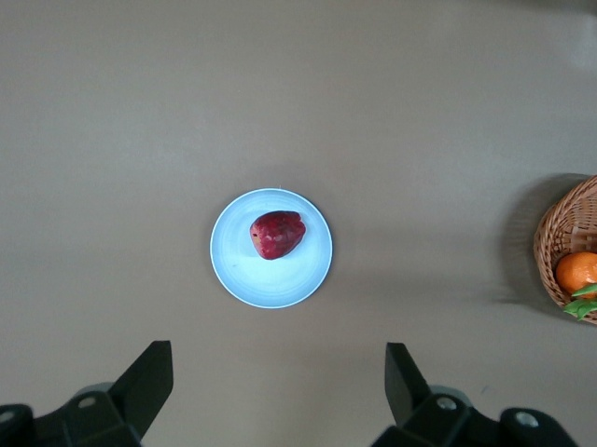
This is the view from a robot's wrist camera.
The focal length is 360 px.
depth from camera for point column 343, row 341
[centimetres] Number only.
63.5
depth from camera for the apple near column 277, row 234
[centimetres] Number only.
52.4
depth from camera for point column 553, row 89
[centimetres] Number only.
59.5
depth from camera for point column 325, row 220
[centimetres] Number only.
59.1
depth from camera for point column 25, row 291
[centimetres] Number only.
61.4
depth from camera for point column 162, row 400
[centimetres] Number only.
14.3
